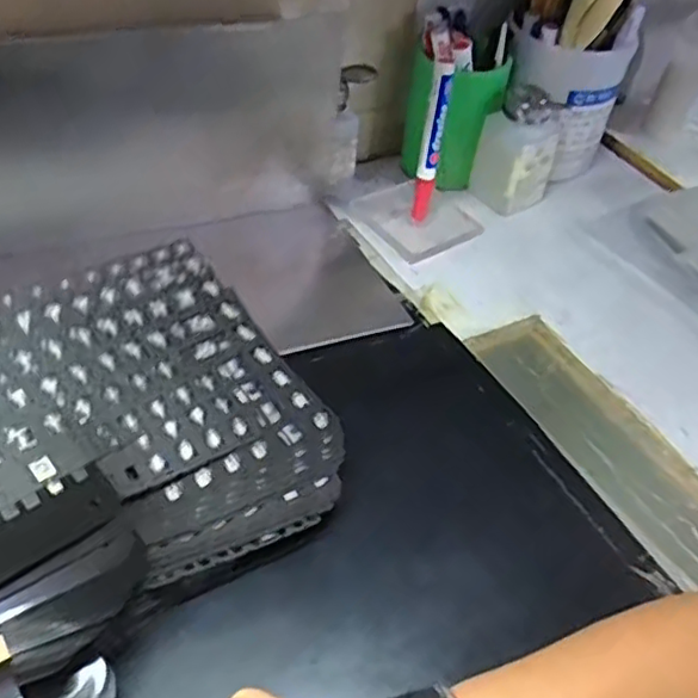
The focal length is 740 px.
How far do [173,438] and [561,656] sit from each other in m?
0.229

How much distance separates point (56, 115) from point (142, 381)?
253 millimetres

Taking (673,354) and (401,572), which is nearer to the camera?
(401,572)

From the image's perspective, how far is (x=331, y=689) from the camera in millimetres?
377

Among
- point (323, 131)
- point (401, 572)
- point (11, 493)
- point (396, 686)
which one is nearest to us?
point (11, 493)

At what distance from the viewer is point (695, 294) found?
24.25 inches

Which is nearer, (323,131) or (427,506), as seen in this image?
(427,506)

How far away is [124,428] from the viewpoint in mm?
399

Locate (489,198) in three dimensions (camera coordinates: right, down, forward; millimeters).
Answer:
(134, -144, 706)

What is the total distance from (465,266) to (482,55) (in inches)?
8.79

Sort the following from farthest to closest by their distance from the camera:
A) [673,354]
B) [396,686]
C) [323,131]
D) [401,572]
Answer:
1. [323,131]
2. [673,354]
3. [401,572]
4. [396,686]

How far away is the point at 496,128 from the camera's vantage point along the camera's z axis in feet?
2.204

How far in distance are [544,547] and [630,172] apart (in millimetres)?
473

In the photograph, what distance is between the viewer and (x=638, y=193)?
2.413ft

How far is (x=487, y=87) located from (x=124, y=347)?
413 millimetres

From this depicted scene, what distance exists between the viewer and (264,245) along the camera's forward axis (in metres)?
0.623

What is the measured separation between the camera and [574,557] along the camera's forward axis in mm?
441

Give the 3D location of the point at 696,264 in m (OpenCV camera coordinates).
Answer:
(0.294, -0.072, 0.630)

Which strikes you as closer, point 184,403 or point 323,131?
point 184,403

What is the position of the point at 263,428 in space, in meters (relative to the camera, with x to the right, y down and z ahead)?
(-0.052, 0.048, 0.443)

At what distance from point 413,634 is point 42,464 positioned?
213mm

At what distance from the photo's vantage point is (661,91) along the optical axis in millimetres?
851

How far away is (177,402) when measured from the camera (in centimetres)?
42.7
